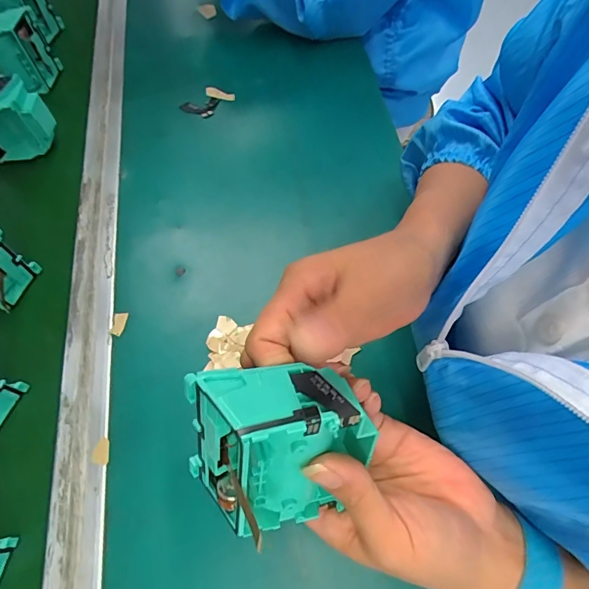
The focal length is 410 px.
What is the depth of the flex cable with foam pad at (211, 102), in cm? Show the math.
Edges: (179, 107), (235, 97)
Physical span ≈ 6.7 cm
Span in the image = √((235 − 179)² + (107 − 97)²) = 57 px
Depth = focal length × physical span / span in the image = 410 × 6.7 / 57 = 48.2 cm
